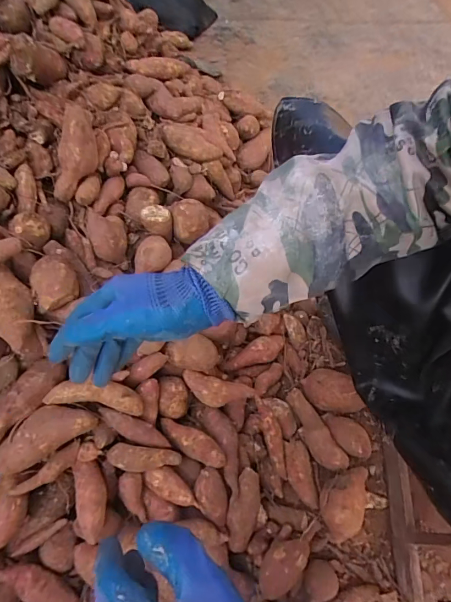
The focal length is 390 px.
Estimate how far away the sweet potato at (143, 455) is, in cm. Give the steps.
Edge pixels: (106, 454), (179, 464)
Actual size ≈ 10.8 cm
Apparent size = √((179 - 106)² + (464 - 454)²) = 74 px
Depth = focal length × actual size / apparent size = 390 × 10.8 / 74 = 56.9 cm
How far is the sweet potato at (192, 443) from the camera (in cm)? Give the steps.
Edge pixels: (160, 427), (225, 459)
Actual size ≈ 11.7 cm
Apparent size = √((225 - 160)² + (459 - 427)²) = 72 px
Depth = focal length × actual size / apparent size = 390 × 11.7 / 72 = 63.4 cm
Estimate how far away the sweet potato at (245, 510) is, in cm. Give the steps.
Edge pixels: (251, 468), (233, 552)
Actual size ≈ 13.2 cm
Apparent size = √((251 - 233)² + (552 - 468)²) = 86 px
Depth = focal length × actual size / apparent size = 390 × 13.2 / 86 = 59.9 cm
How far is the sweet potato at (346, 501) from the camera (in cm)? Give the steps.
Edge pixels: (344, 473), (341, 543)
Actual size ≈ 11.5 cm
Apparent size = √((344 - 341)² + (543 - 473)²) = 70 px
Depth = focal length × actual size / apparent size = 390 × 11.5 / 70 = 64.1 cm
